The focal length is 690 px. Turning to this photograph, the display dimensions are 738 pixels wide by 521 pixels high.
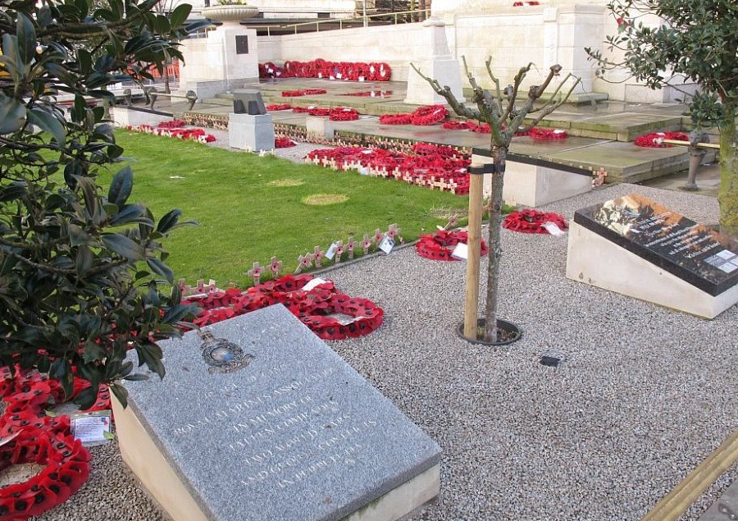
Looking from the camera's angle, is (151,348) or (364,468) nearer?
(151,348)

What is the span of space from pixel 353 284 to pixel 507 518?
360 cm

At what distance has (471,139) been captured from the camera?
524 inches

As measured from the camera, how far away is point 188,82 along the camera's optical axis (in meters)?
26.0

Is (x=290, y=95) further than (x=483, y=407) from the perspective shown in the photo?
Yes

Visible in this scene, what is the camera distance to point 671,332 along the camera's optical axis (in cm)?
559

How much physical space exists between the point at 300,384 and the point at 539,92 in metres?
2.76

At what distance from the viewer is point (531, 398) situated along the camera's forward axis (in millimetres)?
4658

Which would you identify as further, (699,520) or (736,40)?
(736,40)

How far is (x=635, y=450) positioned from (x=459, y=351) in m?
1.60

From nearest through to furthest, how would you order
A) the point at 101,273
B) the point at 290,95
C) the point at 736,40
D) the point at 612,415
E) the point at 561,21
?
the point at 101,273
the point at 612,415
the point at 736,40
the point at 561,21
the point at 290,95

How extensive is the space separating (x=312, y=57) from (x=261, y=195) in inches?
845

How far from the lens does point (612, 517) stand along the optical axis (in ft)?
11.4

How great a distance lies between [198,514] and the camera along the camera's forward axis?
10.2 ft

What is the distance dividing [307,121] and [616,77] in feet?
28.9

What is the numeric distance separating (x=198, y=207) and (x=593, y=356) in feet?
21.1

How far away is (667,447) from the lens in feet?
13.4

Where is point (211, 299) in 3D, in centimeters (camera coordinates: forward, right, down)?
(593, -134, 34)

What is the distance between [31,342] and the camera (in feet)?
6.89

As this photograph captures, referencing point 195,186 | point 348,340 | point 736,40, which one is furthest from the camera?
point 195,186

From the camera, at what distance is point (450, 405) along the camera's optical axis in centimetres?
459

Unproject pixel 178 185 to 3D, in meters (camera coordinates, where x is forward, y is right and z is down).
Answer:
(11.33, -3.10, -1.21)

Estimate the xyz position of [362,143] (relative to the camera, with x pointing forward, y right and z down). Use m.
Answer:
(14.52, -0.13, -2.43)
